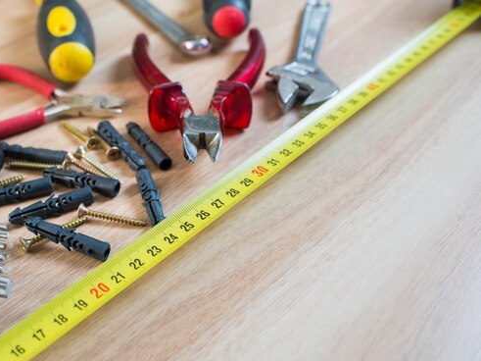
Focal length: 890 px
> Depth reading at the metal tool head near <85, 105>? Tell me briefly.
Around 50.6cm.
> Depth reading at the screw thread near <41, 238>? Tell me briefly.
Around 43.1cm.
> Depth reading at the hand tool near <41, 113>? Tell me briefly.
Around 49.8cm.
> Depth reading at the red plastic grip near <1, 126>? Tell me briefly.
Around 49.0cm.
> Depth reading at the brass screw near <109, 217>? Tell me briefly.
Around 44.0cm.
